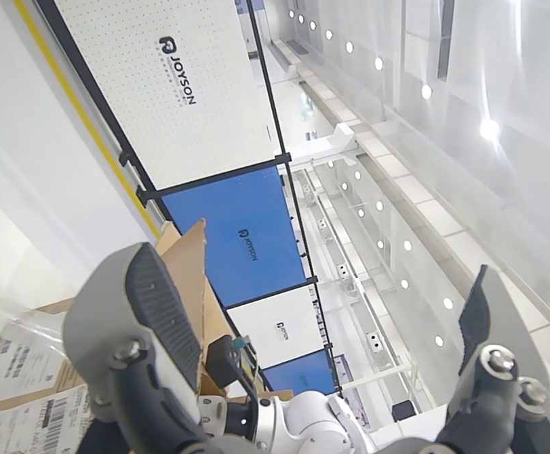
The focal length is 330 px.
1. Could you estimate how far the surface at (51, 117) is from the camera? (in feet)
6.0 feet
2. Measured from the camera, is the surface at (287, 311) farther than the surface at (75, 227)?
yes
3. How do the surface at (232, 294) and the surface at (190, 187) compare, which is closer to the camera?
the surface at (190, 187)
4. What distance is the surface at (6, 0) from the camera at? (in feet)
5.5 feet
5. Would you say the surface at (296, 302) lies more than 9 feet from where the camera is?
yes
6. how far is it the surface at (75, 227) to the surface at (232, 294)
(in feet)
6.5 feet
